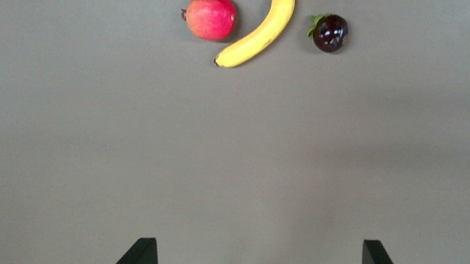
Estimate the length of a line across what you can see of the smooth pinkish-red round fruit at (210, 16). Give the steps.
Actual size ≈ 8.8 cm
Endpoints: (182, 16), (235, 16)
Size in pixels = 235 - 182 = 53 px
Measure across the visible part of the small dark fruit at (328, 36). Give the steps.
Actual size ≈ 6.0 cm
Endpoints: (328, 14), (328, 52)
Size in pixels = 52 - 14 = 38 px
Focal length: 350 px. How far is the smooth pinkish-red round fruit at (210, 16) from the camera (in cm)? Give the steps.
Distance = focal length · actual size / size in pixels = 350 · 8.8 / 53 = 58.1 cm
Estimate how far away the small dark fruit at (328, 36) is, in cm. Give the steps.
Distance = focal length · actual size / size in pixels = 350 · 6.0 / 38 = 55.3 cm
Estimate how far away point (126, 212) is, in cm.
71.8
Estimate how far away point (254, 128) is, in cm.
65.7
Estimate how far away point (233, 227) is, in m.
0.712
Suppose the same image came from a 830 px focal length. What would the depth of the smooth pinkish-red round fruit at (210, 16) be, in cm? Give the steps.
Distance = focal length · actual size / size in pixels = 830 · 8.8 / 53 = 137.8 cm
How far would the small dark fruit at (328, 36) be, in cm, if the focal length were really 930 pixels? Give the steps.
Distance = focal length · actual size / size in pixels = 930 · 6.0 / 38 = 146.8 cm
